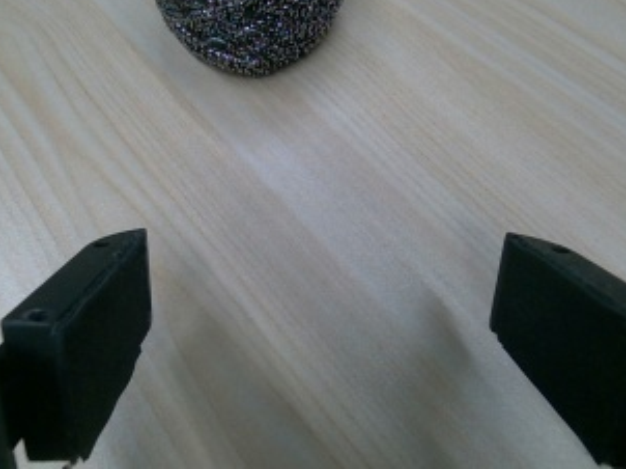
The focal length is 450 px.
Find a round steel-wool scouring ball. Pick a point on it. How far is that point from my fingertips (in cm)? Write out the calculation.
Where the fingertips would meet: pixel (312, 254), depth ≈ 11.2 cm
Round steel-wool scouring ball: pixel (249, 17), depth ≈ 12.0 cm
Ahead = object depth − fingertip depth = 12.0 − 11.2 = 0.8 cm
Right of the fingertips ≈ -1.6 cm
Down from the fingertips ≈ -6.3 cm
Total distance = √(ahead² + right² + down²) = √(0.8² + (-1.6)² + (-6.3)²) = 6.5 cm
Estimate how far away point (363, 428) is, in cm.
10.6
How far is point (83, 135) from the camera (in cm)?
13.7
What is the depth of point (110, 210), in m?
0.127
